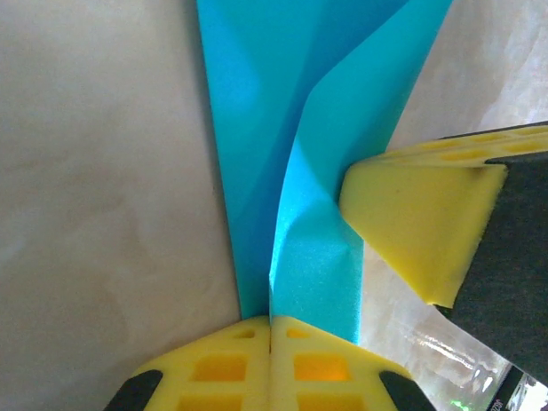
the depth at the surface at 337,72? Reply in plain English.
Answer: Close to 0.09 m.
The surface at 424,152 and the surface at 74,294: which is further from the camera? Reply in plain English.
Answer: The surface at 424,152 is the more distant one.
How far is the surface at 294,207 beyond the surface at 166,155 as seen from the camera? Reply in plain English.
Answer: by 0.02 m
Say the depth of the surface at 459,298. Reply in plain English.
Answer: Its depth is about 0.08 m.
